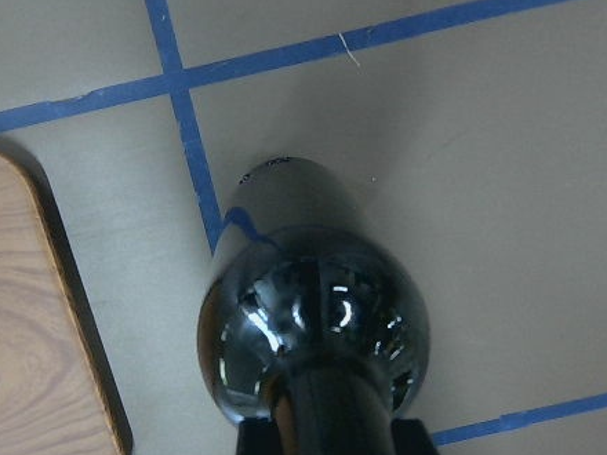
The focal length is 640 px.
Query: Measure how far the spot at [276, 288] and the spot at [397, 251] are from each other. [inches] Tell me briefly.
Result: That's roughly 7.3in.
Query: More than 20in between the camera and the spot at [86, 225]? Answer yes or no.
Result: No.
Query: Please tell me whether the spot at [276, 288] or the spot at [66, 321] is farther from the camera. Tell me briefly.
Result: The spot at [66, 321] is the farther one.
Query: Which is nearest the camera out of the spot at [548, 42] and the spot at [400, 423]? Tell me briefly.
Result: That would be the spot at [400, 423].
Query: Please estimate how far the spot at [409, 174] lies from the spot at [66, 321]. [inches] Tell me briefly.
Result: That's roughly 8.0in.
